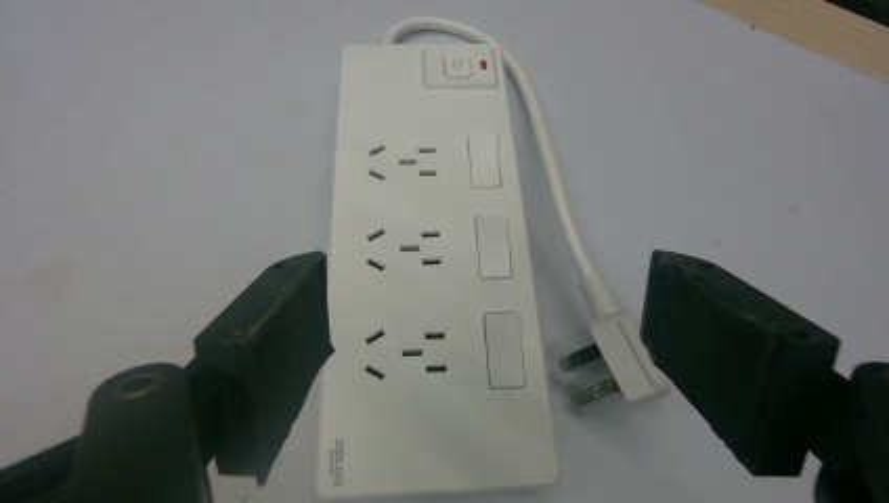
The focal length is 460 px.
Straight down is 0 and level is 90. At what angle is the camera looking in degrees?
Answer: 24
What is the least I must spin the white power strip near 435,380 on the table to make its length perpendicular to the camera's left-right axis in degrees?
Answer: 8
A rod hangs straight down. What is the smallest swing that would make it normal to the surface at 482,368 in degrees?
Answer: 2
